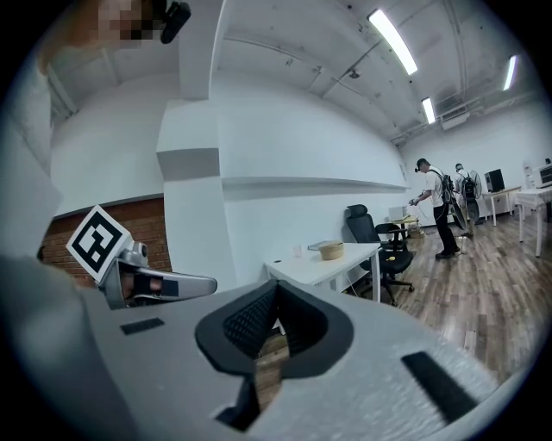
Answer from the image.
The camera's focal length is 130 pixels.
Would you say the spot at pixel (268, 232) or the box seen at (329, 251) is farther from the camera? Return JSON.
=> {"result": "spot at pixel (268, 232)"}
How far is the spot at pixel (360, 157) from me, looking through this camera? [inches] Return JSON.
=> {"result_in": 74.1}
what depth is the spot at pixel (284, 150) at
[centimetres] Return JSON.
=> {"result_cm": 119.9}
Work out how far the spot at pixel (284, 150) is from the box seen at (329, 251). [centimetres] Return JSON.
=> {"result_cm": 100.8}
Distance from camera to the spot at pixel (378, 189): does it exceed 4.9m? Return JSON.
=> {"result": false}
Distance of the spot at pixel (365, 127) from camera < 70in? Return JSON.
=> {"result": false}
